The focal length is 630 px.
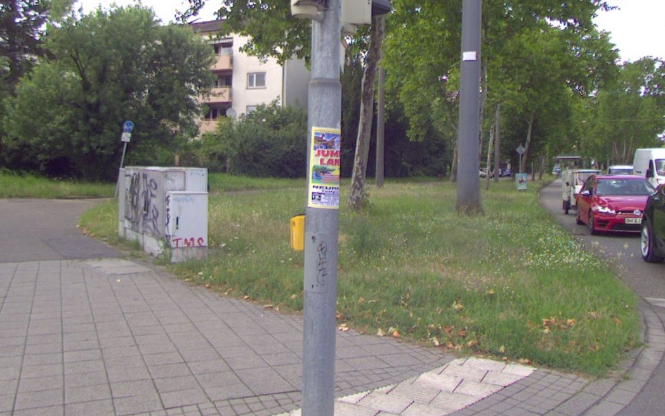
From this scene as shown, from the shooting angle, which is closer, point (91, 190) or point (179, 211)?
point (179, 211)

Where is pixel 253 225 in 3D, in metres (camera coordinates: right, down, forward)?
(-1.70, 0.37, 13.32)

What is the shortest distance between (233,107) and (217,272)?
155 ft

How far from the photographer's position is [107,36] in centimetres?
2694

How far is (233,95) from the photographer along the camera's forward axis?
177 feet

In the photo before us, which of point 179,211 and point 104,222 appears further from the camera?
point 104,222

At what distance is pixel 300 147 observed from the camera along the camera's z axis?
142 ft

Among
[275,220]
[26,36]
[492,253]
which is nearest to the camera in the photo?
[492,253]

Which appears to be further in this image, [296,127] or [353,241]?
[296,127]

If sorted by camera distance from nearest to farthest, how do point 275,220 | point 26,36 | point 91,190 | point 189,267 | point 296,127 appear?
point 189,267
point 275,220
point 91,190
point 26,36
point 296,127

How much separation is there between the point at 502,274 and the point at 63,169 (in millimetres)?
30733

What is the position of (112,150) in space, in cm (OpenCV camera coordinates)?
(-1088, -269, 3028)

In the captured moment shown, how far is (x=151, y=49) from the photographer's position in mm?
29462

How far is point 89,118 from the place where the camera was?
2666 centimetres

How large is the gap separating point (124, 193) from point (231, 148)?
29.6 metres

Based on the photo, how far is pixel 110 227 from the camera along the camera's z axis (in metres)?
13.0

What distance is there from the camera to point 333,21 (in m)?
3.57

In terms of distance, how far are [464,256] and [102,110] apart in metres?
21.8

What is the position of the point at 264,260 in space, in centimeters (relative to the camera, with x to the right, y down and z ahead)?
(-97, 72, 892)

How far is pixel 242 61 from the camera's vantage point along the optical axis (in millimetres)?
53481

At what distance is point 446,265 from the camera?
334 inches

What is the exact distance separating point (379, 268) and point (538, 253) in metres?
2.94

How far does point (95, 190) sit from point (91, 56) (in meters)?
6.38
